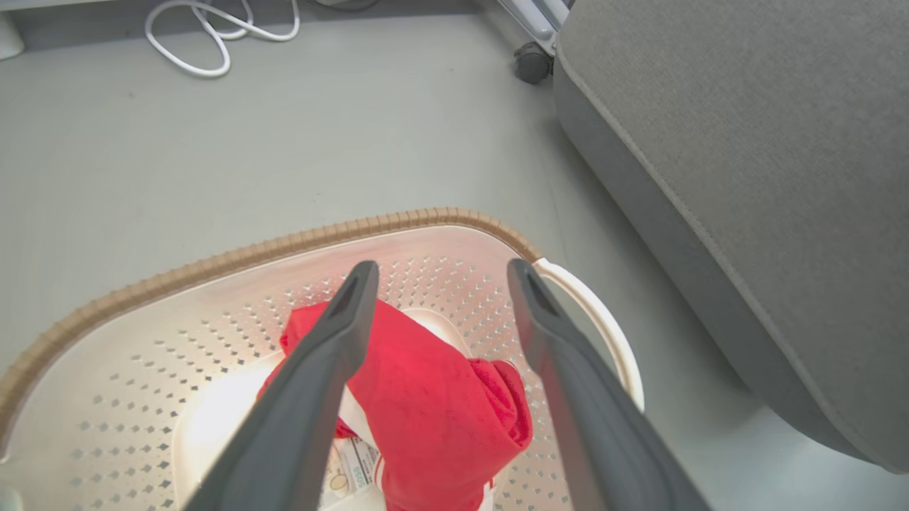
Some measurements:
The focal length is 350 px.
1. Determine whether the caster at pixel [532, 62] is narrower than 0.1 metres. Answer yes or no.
yes
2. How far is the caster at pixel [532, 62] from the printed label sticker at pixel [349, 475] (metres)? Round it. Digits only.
0.60
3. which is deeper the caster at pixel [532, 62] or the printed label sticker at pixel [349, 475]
caster
